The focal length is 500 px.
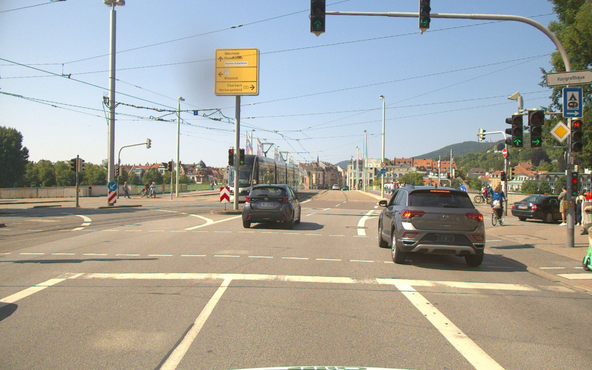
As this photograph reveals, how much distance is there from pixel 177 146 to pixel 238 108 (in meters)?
31.7

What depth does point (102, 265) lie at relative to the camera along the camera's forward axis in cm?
927

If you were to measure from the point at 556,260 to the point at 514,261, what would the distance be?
95cm

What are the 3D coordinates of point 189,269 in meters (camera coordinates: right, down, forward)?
(-1.97, 1.47, 8.80)

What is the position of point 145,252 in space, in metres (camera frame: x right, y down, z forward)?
(-3.47, 1.49, 11.11)

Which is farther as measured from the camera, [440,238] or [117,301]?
[440,238]

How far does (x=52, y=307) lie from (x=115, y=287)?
48.0 inches

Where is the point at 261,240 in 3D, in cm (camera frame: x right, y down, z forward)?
(-104, 148, 1332)

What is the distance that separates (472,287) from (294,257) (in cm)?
383

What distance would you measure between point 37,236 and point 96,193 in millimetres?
41662

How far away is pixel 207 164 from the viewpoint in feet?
81.8

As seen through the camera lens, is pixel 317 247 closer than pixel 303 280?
No

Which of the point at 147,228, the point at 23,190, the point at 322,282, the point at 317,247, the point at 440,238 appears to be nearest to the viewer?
the point at 322,282

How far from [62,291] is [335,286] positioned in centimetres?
395

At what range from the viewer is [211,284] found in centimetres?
757

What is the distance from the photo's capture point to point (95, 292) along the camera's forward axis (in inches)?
277

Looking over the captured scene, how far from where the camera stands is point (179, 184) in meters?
65.4

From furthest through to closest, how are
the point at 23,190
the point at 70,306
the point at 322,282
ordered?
1. the point at 23,190
2. the point at 322,282
3. the point at 70,306

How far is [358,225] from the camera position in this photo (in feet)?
63.3

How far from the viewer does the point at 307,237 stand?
567 inches

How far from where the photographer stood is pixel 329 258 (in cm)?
1041

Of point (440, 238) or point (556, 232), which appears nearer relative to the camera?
point (440, 238)

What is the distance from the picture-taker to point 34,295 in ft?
22.4
